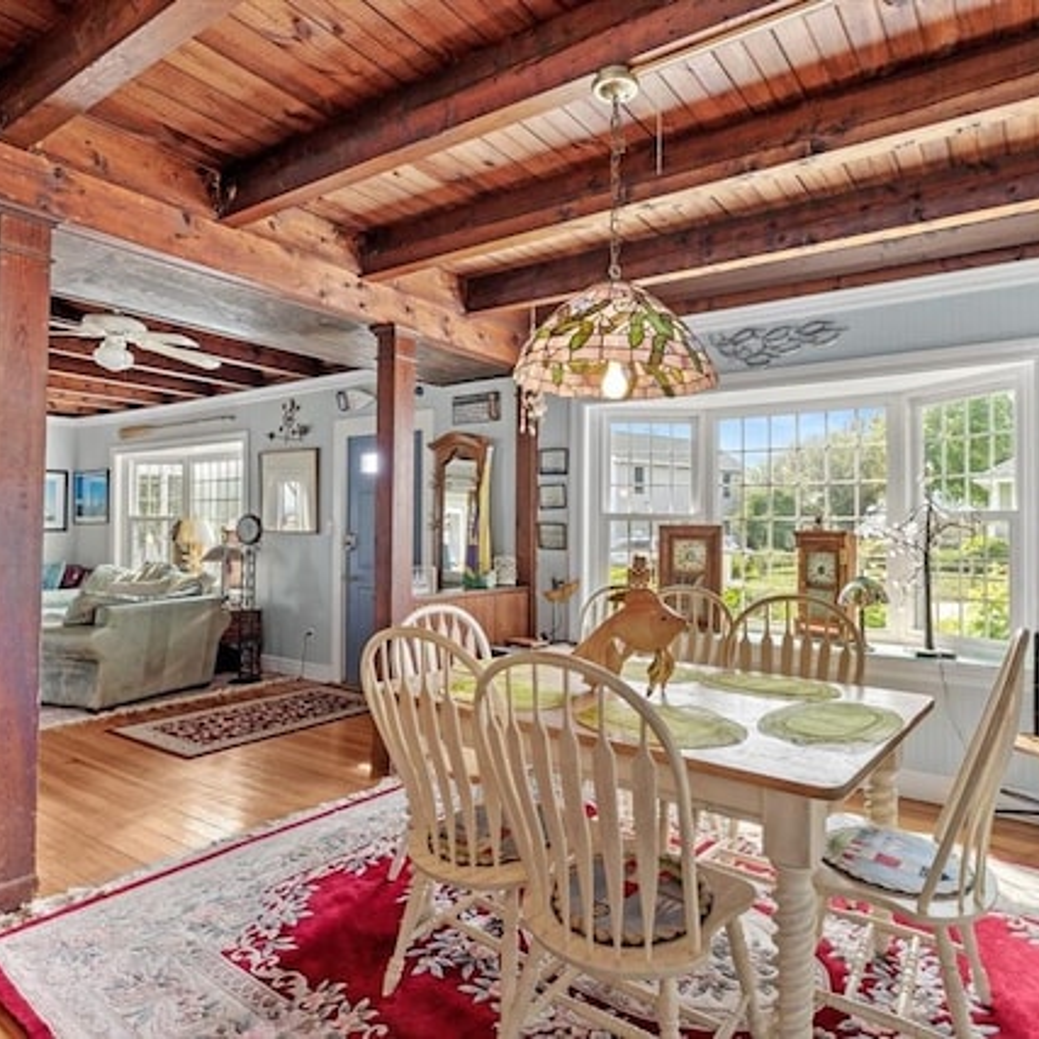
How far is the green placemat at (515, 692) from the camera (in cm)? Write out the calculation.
Opposite edges: (450, 685), (564, 695)
Real size ≈ 34.2 cm
Size in the image = √((564 − 450)² + (695 − 685)²) = 114 px
Focal length ≈ 750 px
Distance = focal length × real size / size in the image = 750 × 34.2 / 114 = 225.0 cm
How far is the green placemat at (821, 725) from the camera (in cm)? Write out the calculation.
Opposite edges: (758, 723), (901, 723)
Real size ≈ 37.8 cm
Size in the image = 901 − 758 = 143 px
Distance = focal length × real size / size in the image = 750 × 37.8 / 143 = 198.3 cm
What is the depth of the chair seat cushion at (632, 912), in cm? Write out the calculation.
Opposite edges: (552, 898), (714, 898)
Real size ≈ 33.7 cm
Size in the image = 714 − 552 = 162 px
Distance = focal length × real size / size in the image = 750 × 33.7 / 162 = 156.0 cm
